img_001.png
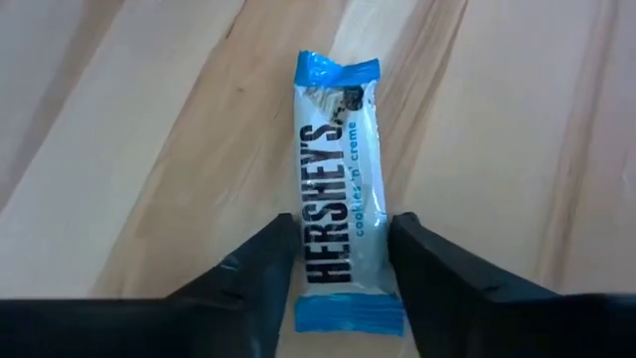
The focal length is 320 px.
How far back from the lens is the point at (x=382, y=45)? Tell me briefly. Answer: Somewhere near 4.2 inches.
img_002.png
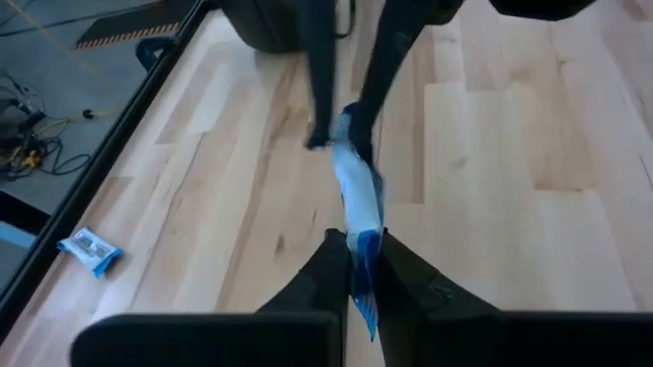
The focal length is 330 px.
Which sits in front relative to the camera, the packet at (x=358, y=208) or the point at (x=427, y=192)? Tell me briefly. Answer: The packet at (x=358, y=208).
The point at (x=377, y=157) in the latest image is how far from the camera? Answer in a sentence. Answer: The camera is 13.1 inches from the point at (x=377, y=157) in the latest image.
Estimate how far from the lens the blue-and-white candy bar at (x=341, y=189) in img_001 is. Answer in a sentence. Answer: The camera is 3.6 inches from the blue-and-white candy bar at (x=341, y=189) in img_001.
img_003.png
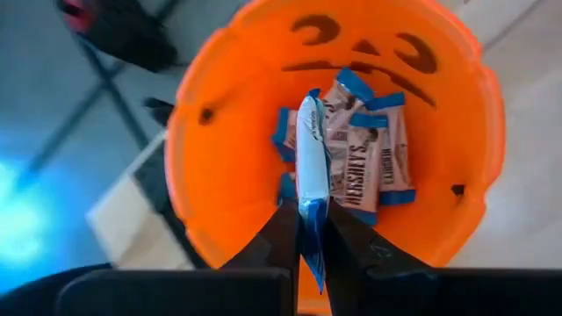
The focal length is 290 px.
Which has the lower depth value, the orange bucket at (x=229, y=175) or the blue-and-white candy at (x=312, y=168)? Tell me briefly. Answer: Going with the blue-and-white candy.
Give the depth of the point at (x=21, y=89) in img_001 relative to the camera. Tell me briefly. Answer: Somewhere near 4.3 inches.
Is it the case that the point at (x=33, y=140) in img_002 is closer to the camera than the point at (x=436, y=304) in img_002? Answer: No
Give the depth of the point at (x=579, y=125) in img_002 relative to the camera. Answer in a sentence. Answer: It's about 11.4 inches away.
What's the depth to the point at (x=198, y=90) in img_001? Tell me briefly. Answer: Maybe 4.2 inches.
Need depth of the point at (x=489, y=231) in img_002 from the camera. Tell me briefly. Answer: Around 10.2 inches.
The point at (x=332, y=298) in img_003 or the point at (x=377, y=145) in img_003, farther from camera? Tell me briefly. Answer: Farther: the point at (x=377, y=145) in img_003
